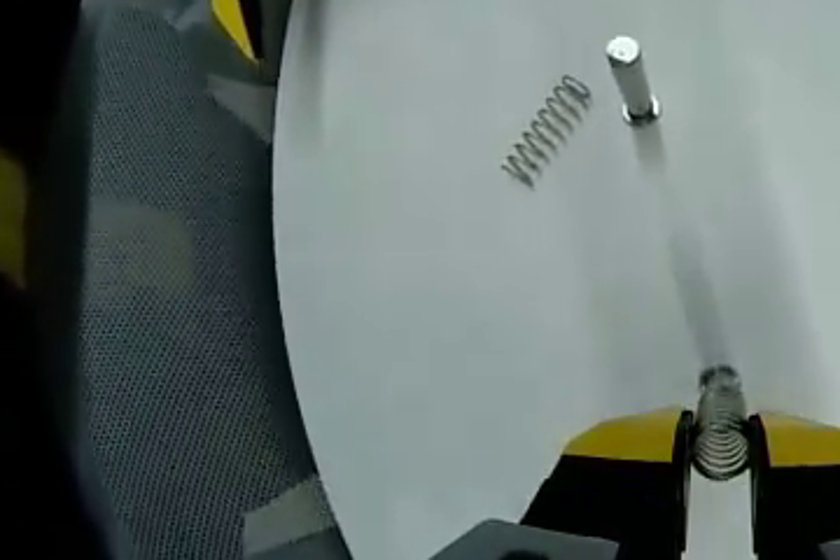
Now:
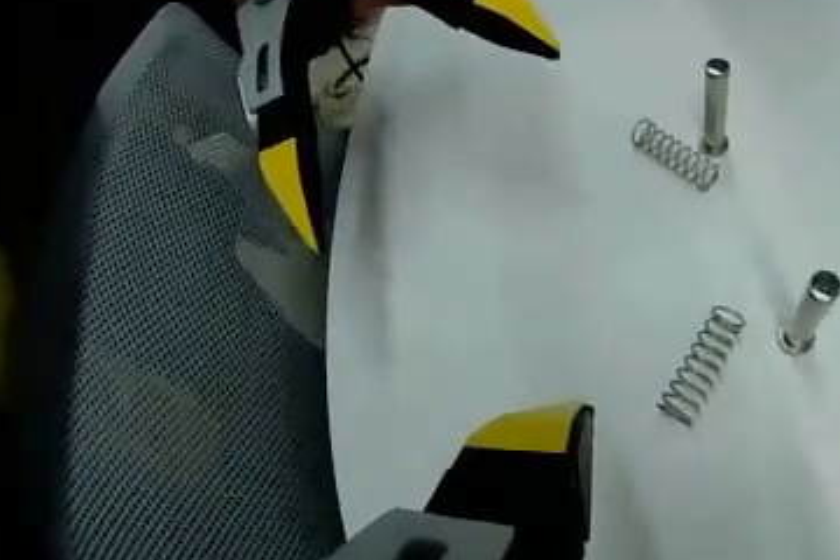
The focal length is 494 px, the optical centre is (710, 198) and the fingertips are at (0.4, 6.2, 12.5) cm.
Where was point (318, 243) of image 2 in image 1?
[255, 52]
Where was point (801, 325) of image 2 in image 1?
[634, 94]
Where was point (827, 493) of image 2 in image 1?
[651, 263]
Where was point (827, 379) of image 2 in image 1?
[669, 152]
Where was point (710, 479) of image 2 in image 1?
[543, 236]
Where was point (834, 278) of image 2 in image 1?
[635, 41]
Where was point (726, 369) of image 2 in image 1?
[570, 135]
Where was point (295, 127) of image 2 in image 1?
out of view
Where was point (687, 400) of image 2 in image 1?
[529, 162]
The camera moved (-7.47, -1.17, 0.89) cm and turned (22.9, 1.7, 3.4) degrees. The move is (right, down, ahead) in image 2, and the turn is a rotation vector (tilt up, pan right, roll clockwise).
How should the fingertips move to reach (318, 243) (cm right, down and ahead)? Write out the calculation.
Same point in image 1: (255, 52)
Lens distortion: too large to triangulate
Estimated depth ~ 14.8 cm
Right of the camera ~ -15.3 cm
Down from the camera ~ 1.8 cm
From the fingertips = (right, down, depth) - fingertips = (-15.3, 1.8, 14.8) - (0.4, 6.2, 12.5) = (-15.7, -4.4, 2.3) cm
Between the fingers? no
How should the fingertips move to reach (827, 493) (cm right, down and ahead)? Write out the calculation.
Same point in image 1: (651, 263)
Lens distortion: too large to triangulate
Estimated depth ~ 17.1 cm
Right of the camera ~ 4.8 cm
Down from the camera ~ 12.0 cm
From the fingertips = (right, down, depth) - fingertips = (4.8, 12.0, 17.1) - (0.4, 6.2, 12.5) = (4.4, 5.8, 4.6) cm
Between the fingers? no
